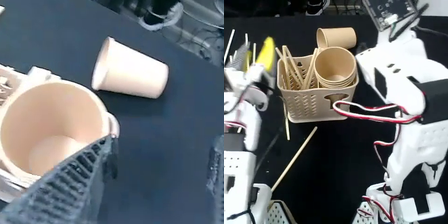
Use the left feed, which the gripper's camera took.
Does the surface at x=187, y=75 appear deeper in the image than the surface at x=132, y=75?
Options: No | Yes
Yes
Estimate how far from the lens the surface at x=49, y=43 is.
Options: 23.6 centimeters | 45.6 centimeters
45.6 centimeters
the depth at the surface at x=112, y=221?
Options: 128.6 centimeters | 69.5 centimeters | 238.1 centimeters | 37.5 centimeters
37.5 centimeters
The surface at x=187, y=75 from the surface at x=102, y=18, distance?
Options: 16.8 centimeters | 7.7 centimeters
16.8 centimeters
